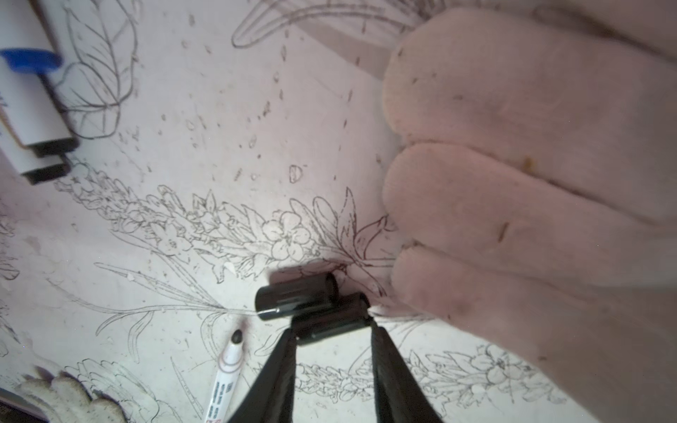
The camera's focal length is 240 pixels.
When painting this scene from back to front, would the pen near (229, 369) be painted before the white knitted glove near (530, 191)?
[a] yes
[b] no
-> [a]
Suppose someone stood far beyond both objects, looking straight back toward the camera. Which would be nearer to them, the white knitted glove near (530, 191) or the pen near (229, 369)?
[a] the pen
[b] the white knitted glove
-> [a]
Is this statement true or false: the white knitted glove near (530, 191) is not to the right of the pen near (229, 369)?
[a] false
[b] true
-> [a]
If the robot grabbed at the view's centre and missed the pen near (229, 369), which way should the next attempt move, right or left?
[a] left
[b] right
-> [a]
